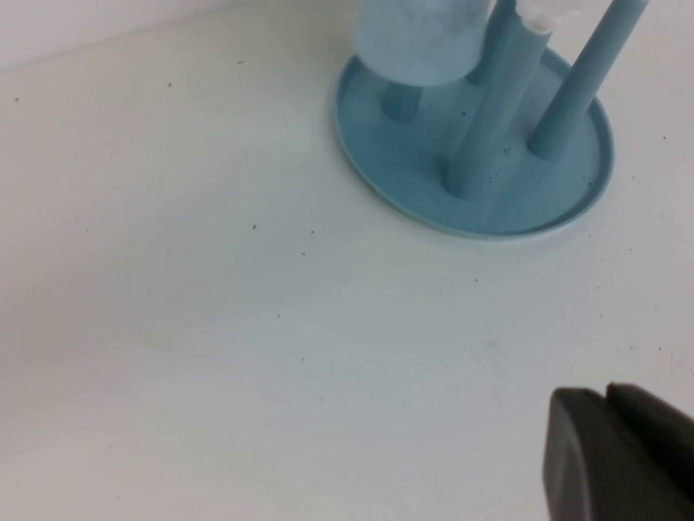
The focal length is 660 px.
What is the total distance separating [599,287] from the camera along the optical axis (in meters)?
0.414

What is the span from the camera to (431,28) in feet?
1.273

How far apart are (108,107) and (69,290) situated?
143 millimetres

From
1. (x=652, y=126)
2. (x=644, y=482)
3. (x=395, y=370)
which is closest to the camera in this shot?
(x=644, y=482)

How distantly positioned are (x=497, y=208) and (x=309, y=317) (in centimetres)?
14.9

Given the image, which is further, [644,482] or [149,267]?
[149,267]

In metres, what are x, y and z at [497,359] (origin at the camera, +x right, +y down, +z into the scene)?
(0.084, 0.053, 0.378)

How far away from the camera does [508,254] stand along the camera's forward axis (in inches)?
16.55

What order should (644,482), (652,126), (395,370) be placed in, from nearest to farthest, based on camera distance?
(644,482) < (395,370) < (652,126)

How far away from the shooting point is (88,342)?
1.159 ft

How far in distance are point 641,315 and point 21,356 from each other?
35.4 cm

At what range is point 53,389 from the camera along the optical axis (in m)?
0.337

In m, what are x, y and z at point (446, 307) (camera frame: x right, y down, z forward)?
(0.058, 0.024, 0.394)

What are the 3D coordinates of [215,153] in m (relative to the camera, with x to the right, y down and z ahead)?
(-0.089, -0.075, 0.436)

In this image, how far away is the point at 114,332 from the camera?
0.358 meters

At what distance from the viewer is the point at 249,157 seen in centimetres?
43.8

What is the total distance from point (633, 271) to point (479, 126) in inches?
5.51

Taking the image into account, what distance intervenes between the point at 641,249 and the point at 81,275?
1.142 feet

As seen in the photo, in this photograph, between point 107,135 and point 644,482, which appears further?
point 107,135

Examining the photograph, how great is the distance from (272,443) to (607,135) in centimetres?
32.1

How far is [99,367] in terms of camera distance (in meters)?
0.347

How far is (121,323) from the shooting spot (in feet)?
1.186
